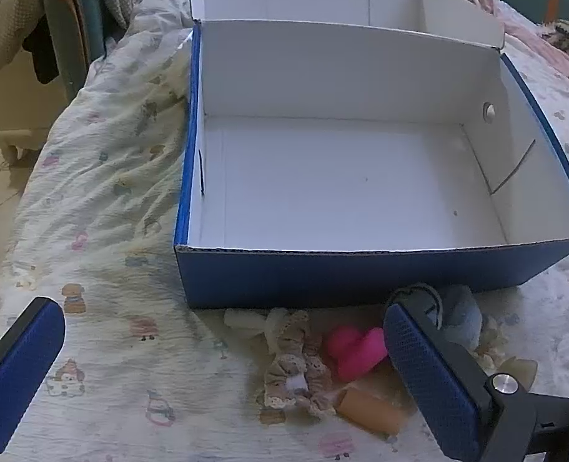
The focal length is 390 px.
Estimate the true distance between the surface at (122, 272) and the pink toy at (356, 350).
=> 19.5 cm.
Find the real distance, not the image one, between the surface at (64, 354) and the empty blue box at (353, 281).
=> 21.7 cm.
Tell me the distance from the camera to the surface at (288, 50).
=> 34.0 cm.
